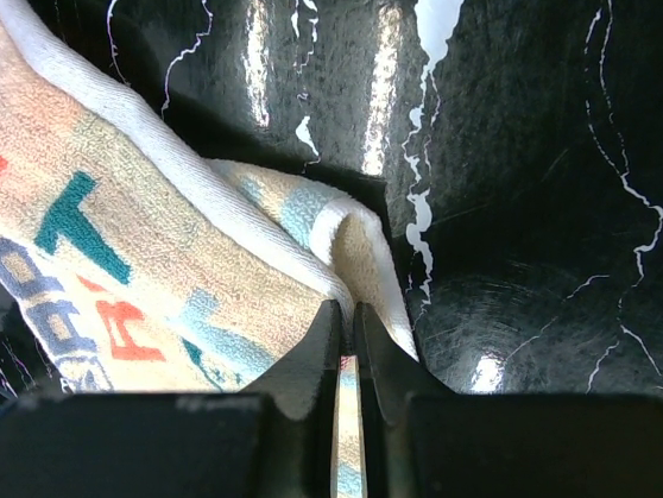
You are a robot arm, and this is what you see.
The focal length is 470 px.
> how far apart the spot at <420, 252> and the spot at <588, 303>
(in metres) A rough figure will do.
Approximately 0.05 metres.
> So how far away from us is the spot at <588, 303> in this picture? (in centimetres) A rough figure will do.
I'd estimate 12 centimetres.
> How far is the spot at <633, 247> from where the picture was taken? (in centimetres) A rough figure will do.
The depth is 11 centimetres.
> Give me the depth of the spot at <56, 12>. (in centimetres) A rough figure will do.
That's 17 centimetres.
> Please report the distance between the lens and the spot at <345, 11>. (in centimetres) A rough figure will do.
I'd say 11 centimetres.
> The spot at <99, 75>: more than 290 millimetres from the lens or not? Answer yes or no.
No.
